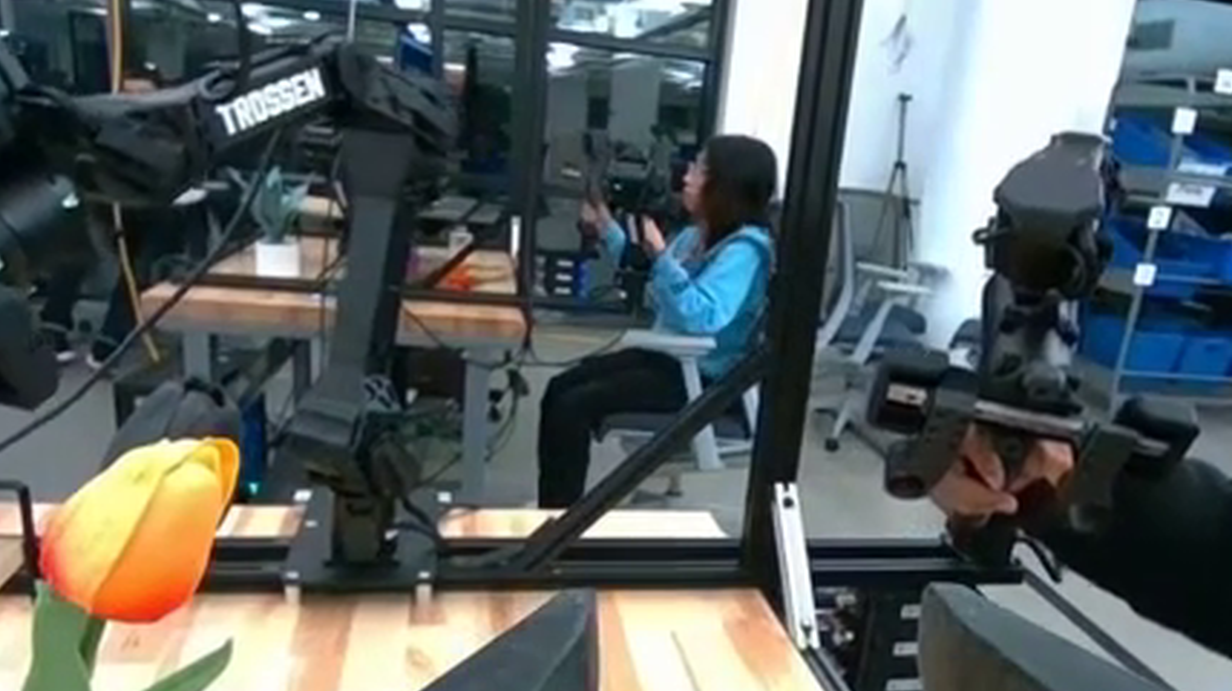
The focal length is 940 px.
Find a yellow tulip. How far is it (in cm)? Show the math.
Pixel: (130, 534)
Endpoints: (103, 613), (162, 442)
Size in pixels = sqrt((162 - 103)^2 + (613 - 442)^2) = 181 px
True size: about 4.0 cm
Depth = focal length * true size / size in pixels = 940 * 4.0 / 181 = 20.8 cm
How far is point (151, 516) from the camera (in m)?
0.20
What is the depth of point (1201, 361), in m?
4.83
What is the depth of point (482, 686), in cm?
7.8
